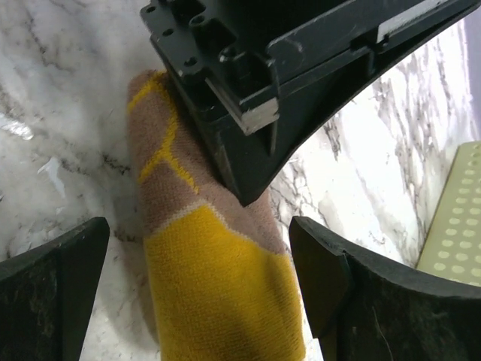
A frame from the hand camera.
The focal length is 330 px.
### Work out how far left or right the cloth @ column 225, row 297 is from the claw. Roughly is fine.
1 centimetre right

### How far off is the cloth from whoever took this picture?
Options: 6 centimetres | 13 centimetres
13 centimetres

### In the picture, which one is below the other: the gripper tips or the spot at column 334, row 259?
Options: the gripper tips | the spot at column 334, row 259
the spot at column 334, row 259

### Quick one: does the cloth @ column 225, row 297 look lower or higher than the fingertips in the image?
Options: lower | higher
lower

